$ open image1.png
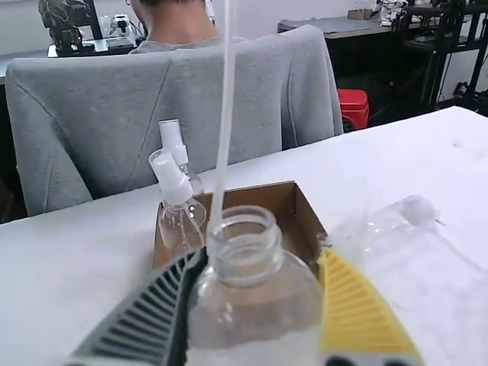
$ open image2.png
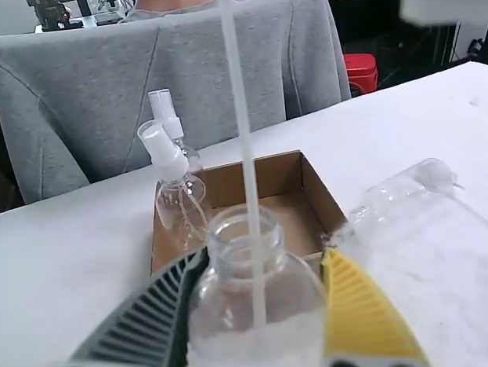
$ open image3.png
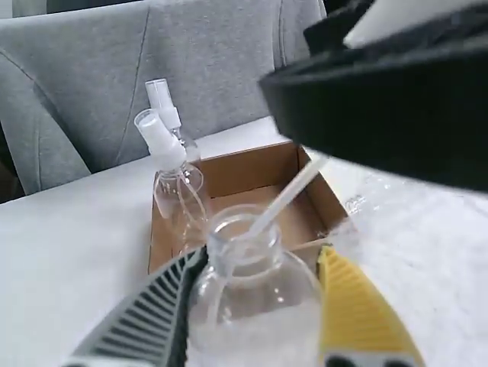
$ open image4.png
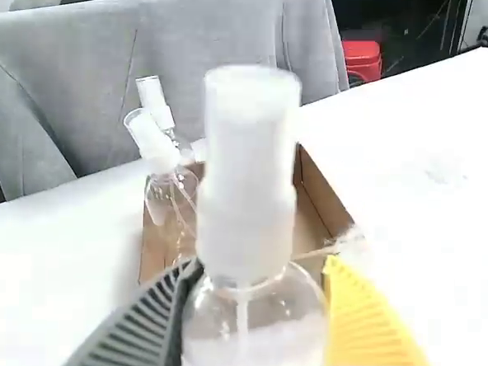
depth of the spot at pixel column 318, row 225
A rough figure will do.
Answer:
~0.35 metres
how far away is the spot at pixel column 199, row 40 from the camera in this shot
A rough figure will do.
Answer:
~0.49 metres
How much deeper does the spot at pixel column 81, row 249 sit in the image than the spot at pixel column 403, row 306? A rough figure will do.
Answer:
~0.13 metres
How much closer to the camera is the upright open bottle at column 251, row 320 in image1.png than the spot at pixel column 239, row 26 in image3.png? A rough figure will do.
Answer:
0.39 metres
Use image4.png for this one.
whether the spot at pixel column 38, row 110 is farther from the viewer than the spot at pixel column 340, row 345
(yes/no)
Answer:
yes
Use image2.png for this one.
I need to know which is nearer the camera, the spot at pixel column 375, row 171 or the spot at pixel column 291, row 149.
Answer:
the spot at pixel column 375, row 171
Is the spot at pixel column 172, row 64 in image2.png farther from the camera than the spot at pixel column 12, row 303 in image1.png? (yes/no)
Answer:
yes
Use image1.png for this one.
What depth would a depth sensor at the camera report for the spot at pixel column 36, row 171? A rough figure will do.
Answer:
~0.50 metres
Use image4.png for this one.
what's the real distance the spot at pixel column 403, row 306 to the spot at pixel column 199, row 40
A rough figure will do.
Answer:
~0.39 metres
